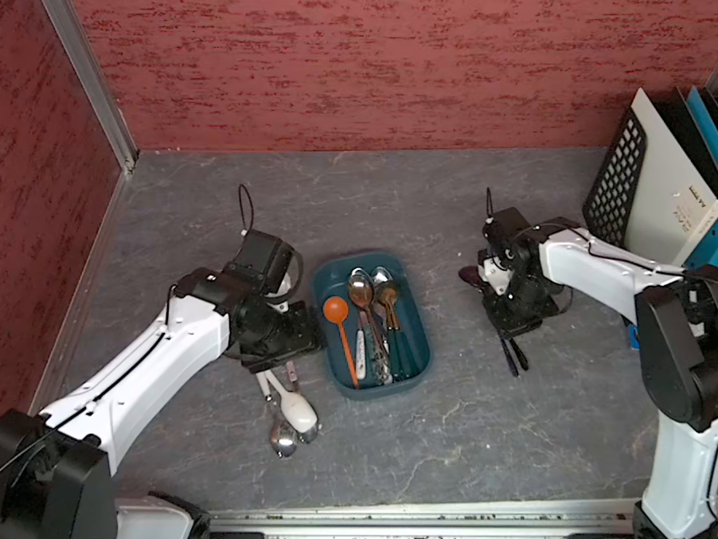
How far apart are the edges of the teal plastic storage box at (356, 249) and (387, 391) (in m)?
0.24
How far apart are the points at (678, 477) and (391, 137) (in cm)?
81.9
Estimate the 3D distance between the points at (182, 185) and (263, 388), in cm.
49.5
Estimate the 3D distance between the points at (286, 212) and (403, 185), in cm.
24.2
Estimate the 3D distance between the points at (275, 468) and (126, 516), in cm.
33.7
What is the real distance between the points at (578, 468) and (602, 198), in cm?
46.7
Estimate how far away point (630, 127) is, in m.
0.93
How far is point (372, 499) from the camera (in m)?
0.81
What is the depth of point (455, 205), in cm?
115.5
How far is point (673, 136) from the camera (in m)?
0.83
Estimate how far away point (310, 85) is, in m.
1.13
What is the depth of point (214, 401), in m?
0.90
